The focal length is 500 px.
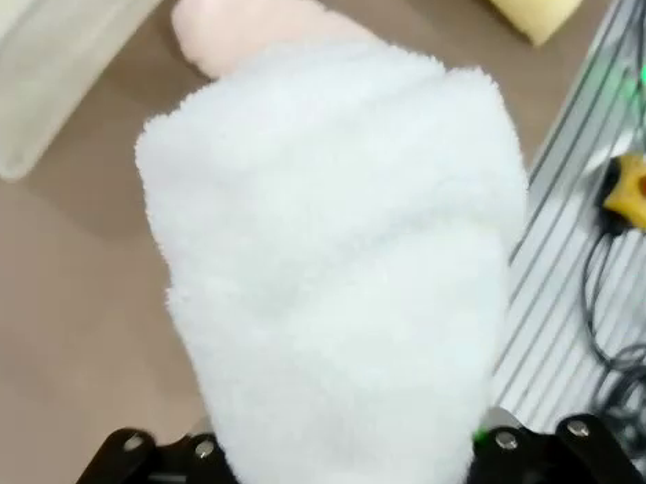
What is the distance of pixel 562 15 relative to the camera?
1.139 ft

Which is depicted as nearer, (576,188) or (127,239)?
(127,239)

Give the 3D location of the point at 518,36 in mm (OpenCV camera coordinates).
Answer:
(176, -186, 403)

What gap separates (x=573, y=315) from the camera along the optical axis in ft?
1.921

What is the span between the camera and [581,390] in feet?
1.930

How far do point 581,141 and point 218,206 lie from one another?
2.091ft

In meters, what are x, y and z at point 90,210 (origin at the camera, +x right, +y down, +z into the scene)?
(-0.165, -0.022, 0.328)

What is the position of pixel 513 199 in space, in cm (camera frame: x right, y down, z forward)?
(3.9, -0.9, 9.7)

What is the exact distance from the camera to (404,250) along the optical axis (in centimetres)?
8.5

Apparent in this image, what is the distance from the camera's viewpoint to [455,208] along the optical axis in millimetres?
90

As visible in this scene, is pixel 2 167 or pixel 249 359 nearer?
pixel 249 359

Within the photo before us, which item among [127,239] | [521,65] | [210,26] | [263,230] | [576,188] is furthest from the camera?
[576,188]

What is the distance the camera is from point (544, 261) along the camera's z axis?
578mm

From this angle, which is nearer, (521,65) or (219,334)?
(219,334)

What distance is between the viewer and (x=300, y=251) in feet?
0.271

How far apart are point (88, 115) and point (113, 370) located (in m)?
0.184

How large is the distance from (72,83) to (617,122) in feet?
2.194

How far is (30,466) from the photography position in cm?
31.7

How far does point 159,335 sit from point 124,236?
7.4 centimetres

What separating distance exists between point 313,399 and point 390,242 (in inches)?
1.19

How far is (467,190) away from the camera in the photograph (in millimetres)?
91

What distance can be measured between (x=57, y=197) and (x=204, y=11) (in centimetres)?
16.5

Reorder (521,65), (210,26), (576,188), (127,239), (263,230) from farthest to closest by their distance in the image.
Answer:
(576,188), (521,65), (127,239), (210,26), (263,230)
